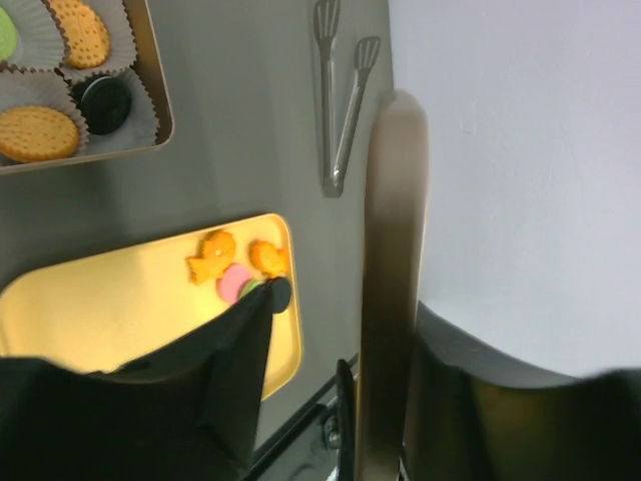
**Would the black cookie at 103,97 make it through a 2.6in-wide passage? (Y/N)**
Y

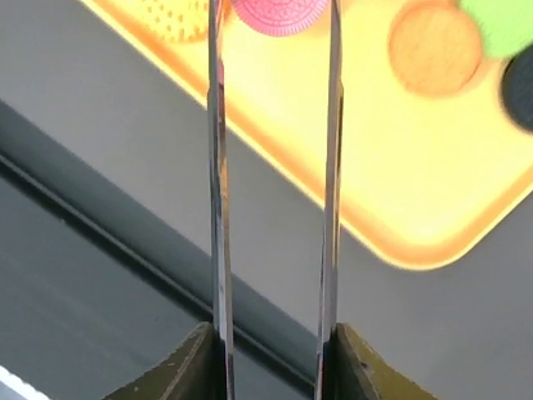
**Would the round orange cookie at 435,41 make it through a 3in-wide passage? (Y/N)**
Y

